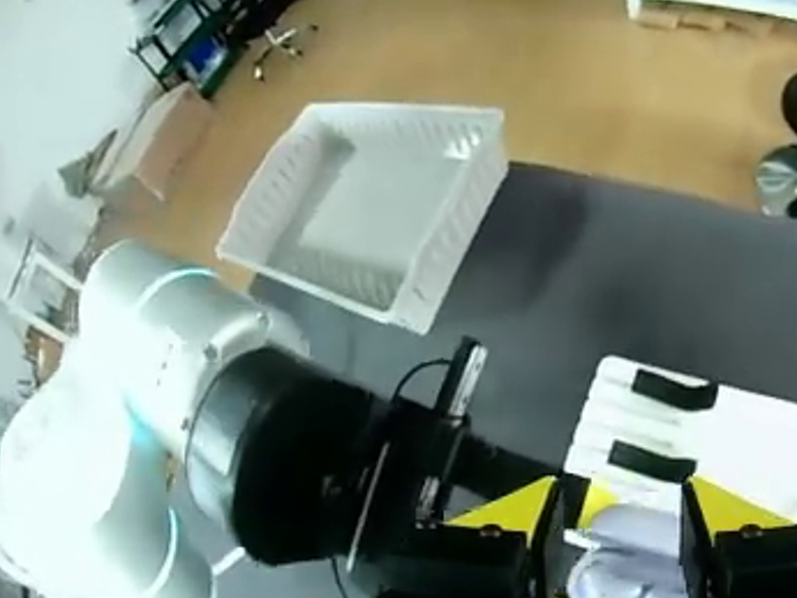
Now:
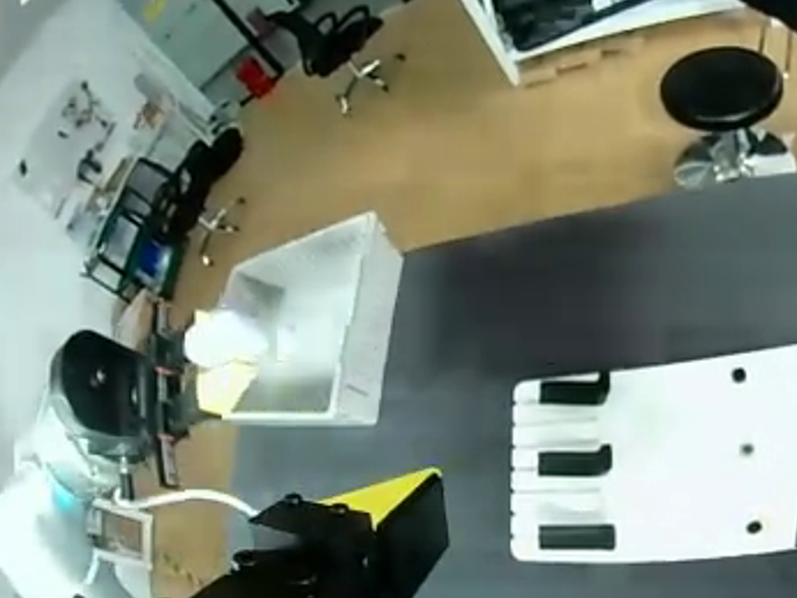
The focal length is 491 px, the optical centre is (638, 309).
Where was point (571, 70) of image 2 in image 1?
[692, 27]
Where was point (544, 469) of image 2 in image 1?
[615, 458]
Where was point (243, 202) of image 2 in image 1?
[316, 30]
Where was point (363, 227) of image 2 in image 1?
[483, 124]
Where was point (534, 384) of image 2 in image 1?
[629, 366]
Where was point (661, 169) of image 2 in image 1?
[748, 160]
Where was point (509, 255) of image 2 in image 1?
[630, 216]
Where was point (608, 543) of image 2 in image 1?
hidden
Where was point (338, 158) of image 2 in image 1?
[428, 21]
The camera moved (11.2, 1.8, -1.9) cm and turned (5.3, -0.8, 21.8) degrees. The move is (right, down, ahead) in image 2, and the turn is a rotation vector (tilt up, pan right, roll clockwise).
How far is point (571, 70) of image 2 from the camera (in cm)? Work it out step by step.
Same point in image 1: (692, 27)
Lens distortion: too large to triangulate
Estimated depth ~ 188.5 cm
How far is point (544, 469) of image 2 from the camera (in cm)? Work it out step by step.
Same point in image 1: (615, 458)
Lens distortion: too large to triangulate
Estimated depth ~ 36.8 cm
